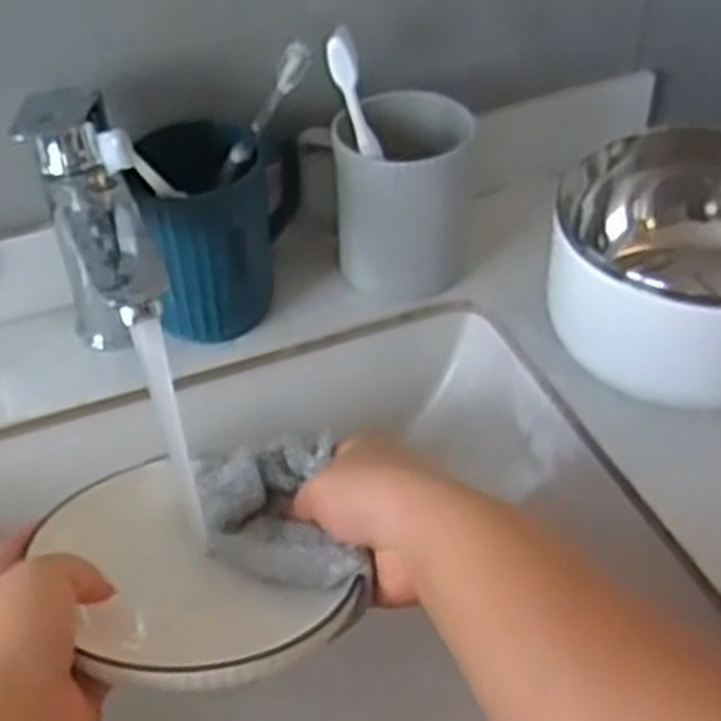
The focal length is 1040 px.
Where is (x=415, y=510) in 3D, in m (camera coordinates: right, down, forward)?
(0.025, 0.071, 0.491)

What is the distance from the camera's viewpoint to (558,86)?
0.728 m

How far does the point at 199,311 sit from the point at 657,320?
25.5 centimetres

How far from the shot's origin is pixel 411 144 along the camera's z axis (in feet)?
2.198

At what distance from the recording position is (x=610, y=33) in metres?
0.719

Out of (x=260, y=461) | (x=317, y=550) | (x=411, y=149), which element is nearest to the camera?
(x=317, y=550)

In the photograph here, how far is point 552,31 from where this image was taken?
70.5 cm

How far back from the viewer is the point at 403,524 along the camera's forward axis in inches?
19.44

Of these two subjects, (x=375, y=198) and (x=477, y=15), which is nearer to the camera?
(x=375, y=198)

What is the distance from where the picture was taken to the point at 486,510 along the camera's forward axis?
1.546ft

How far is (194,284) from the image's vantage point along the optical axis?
60.3cm

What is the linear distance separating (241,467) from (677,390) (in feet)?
0.784

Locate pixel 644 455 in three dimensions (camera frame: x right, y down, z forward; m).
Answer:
(0.149, 0.051, 0.569)

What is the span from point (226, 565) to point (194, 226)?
0.188 metres

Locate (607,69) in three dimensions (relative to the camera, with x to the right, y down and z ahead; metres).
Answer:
(0.164, -0.195, 0.733)

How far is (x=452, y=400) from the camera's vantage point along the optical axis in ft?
2.239

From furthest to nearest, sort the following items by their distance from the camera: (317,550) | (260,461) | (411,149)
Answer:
(411,149) > (260,461) > (317,550)

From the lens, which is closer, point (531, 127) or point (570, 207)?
point (570, 207)

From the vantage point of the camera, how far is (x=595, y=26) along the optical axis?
710 millimetres

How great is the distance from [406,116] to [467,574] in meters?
0.319

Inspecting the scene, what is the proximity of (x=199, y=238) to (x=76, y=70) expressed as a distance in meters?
0.135

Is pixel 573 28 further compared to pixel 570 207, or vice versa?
pixel 573 28

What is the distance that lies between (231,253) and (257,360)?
7.7cm
